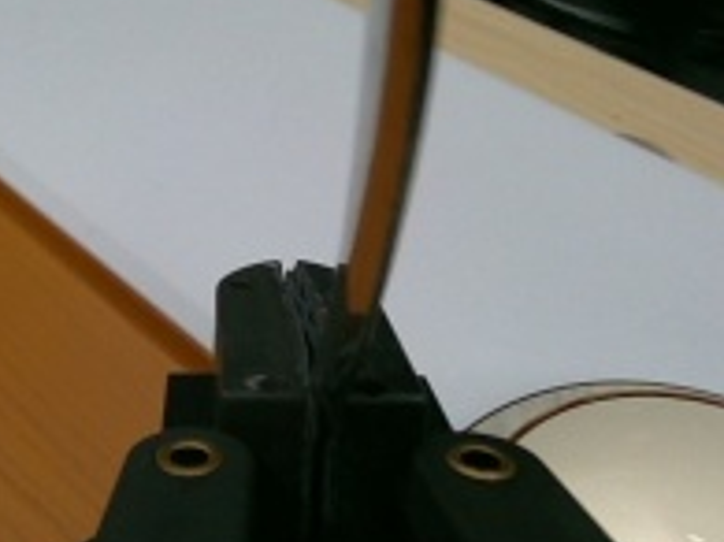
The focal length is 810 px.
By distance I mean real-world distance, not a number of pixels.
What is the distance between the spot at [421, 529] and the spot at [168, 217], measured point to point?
~293 mm
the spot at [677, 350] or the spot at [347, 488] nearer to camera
That's the spot at [347, 488].
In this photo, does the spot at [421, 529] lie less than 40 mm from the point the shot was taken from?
no
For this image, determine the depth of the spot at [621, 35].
1681 mm or so.
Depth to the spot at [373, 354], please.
Estimated at 88 mm.
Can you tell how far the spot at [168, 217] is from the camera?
The camera is 347 mm from the spot at [168, 217].
